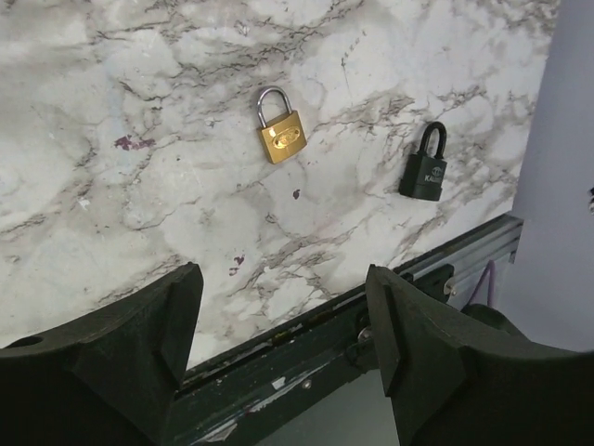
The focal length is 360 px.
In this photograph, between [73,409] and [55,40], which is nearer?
[73,409]

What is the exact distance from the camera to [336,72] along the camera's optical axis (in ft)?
1.04

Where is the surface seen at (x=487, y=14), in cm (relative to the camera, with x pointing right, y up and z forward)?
(21.5, 24.5, 41.3)

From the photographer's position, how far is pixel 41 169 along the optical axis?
0.708 ft

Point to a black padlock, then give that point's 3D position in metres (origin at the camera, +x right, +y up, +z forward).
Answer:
(424, 173), at (0.139, 0.060, 0.405)

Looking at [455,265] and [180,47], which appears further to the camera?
[455,265]

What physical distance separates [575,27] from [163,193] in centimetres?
60.7

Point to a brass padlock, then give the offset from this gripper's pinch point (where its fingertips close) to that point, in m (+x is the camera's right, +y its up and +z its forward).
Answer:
(281, 138), offset (-0.008, 0.090, 0.146)

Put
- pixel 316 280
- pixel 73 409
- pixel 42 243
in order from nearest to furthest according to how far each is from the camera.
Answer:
pixel 73 409
pixel 42 243
pixel 316 280

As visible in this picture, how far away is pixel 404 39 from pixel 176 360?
1.158 feet

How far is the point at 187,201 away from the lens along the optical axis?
278mm

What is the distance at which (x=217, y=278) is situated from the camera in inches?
12.52

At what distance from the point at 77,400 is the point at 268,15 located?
27.3cm

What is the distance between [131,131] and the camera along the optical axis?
0.24 metres

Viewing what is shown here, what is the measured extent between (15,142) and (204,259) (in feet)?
0.49

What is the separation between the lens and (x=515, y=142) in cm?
55.8

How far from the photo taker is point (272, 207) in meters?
0.33

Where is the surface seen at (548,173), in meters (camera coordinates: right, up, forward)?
(0.410, 0.089, 0.594)

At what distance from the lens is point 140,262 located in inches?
10.72
